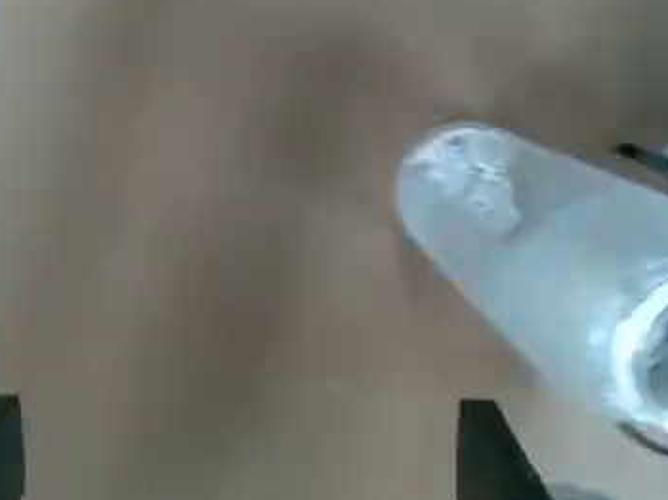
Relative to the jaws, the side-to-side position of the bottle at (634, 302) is 12.7 cm right.
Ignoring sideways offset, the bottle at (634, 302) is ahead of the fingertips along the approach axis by 9.8 cm.
